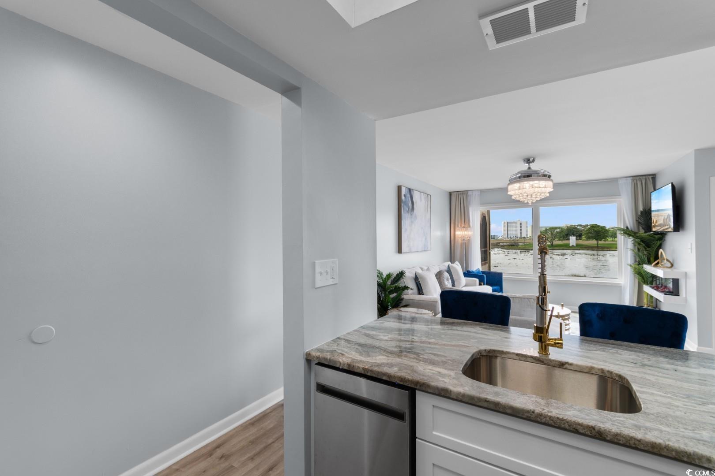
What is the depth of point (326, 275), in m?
1.429
